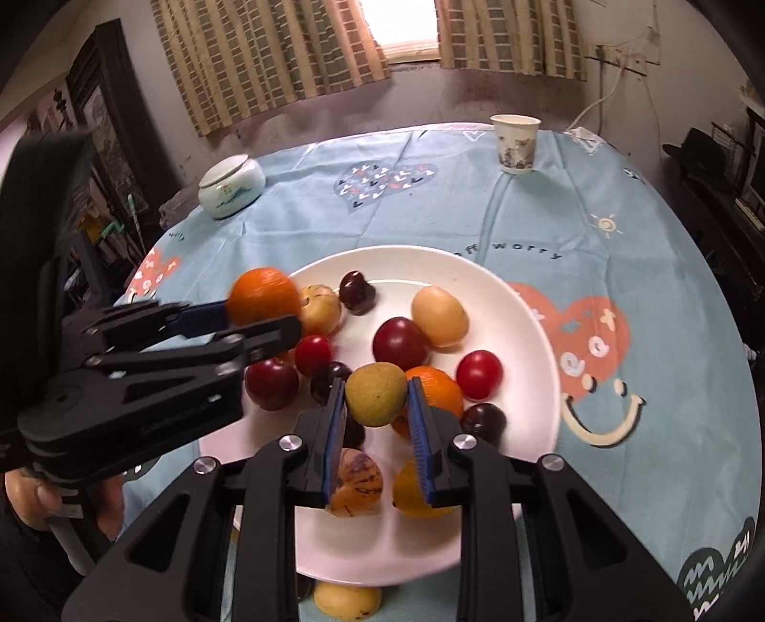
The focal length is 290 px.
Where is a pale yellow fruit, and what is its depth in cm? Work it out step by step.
Location: (439, 314)
Edges: (420, 290), (459, 341)
Apparent size = sqrt((459 - 420)^2 + (341 - 290)^2) = 64 px
True size: about 4.4 cm
Depth = focal length * true size / apparent size = 290 * 4.4 / 64 = 19.9 cm
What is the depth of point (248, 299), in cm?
14.4
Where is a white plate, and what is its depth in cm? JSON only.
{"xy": [386, 547], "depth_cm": 13.1}
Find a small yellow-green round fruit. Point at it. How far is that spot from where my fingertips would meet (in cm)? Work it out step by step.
Where the fingertips would meet: at (380, 393), depth: about 12.9 cm
Small yellow-green round fruit: at (376, 389), depth: about 10.8 cm
Ahead = object depth - fingertip depth = 10.8 - 12.9 = -2.1 cm
Right of the fingertips: about -0.2 cm
Down from the fingertips: about -0.8 cm
Total distance = sqrt(ahead^2 + right^2 + down^2) = sqrt((-2.1)^2 + (-0.2)^2 + (-0.8)^2) = 2.3 cm
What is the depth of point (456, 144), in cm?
44.7
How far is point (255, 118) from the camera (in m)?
0.975
